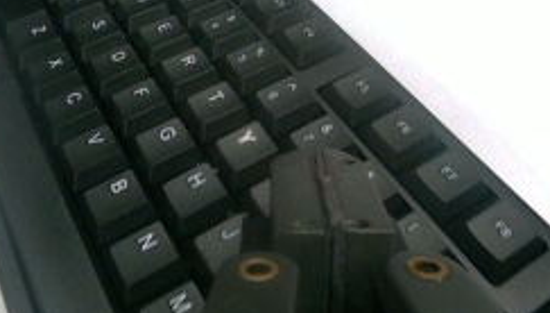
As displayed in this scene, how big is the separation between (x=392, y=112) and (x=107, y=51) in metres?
0.095

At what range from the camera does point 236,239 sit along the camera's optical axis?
12.2 centimetres

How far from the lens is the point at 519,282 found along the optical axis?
0.118 meters

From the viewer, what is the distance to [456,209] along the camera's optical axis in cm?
12.8

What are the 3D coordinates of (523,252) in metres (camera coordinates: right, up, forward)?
(0.061, -0.024, 0.121)

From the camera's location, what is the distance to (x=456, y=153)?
0.137 metres

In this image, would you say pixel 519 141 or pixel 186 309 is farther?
pixel 519 141

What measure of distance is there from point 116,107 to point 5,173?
36mm

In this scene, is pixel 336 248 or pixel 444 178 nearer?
pixel 336 248

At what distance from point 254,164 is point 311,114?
2.6cm

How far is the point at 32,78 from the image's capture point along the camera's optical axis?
0.157m

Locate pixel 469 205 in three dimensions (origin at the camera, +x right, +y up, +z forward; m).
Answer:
(0.051, -0.013, 0.130)

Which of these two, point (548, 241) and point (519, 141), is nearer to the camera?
point (548, 241)

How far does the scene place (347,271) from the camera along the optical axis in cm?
7.8

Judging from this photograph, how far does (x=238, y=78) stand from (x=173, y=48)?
2.7 centimetres

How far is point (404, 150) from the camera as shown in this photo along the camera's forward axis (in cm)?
13.7

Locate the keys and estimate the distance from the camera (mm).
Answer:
(143, 96), 151 mm

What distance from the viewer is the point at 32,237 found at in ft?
0.415
